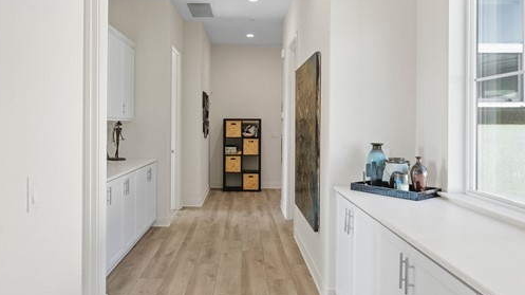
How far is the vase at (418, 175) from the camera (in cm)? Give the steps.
Endpoints: (418, 155), (418, 192)
Physical size ~ 22.9 cm
Size in pixels = 192 - 155 = 37 px
Focal length ~ 380 px
Depth = focal length * physical size / size in pixels = 380 * 22.9 / 37 = 235.2 cm
